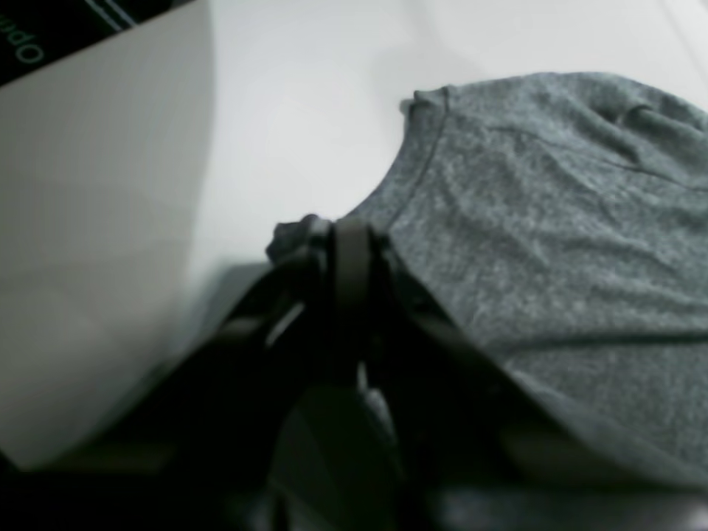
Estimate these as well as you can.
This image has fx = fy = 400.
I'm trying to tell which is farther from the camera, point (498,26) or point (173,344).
Ranking point (498,26) and point (173,344) by depth, the farther comes out as point (498,26).
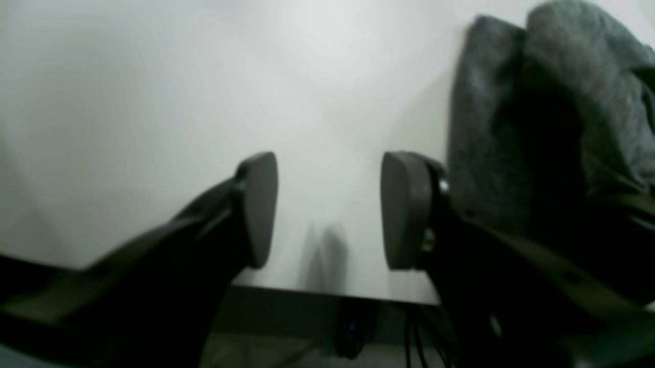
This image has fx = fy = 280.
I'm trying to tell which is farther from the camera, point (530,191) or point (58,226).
Ranking point (530,191) and point (58,226) by depth, the farther comes out as point (530,191).
